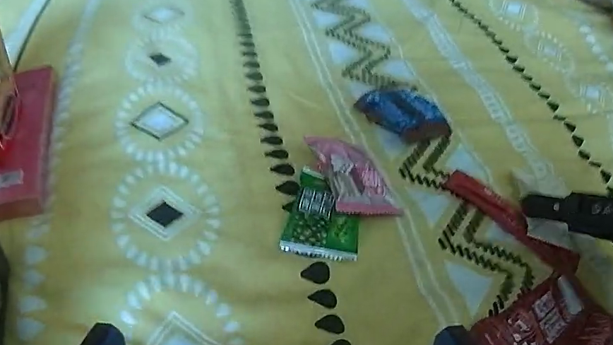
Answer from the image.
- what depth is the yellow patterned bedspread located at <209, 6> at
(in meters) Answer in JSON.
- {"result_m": 0.481}
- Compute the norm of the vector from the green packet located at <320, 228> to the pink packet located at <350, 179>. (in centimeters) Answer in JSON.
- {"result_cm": 4.6}
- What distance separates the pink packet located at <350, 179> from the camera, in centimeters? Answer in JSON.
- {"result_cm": 30.4}
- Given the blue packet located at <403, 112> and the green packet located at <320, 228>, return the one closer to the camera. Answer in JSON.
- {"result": "green packet"}
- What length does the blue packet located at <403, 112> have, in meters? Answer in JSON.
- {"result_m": 0.078}
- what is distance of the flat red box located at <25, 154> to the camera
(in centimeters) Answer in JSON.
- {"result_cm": 29.5}
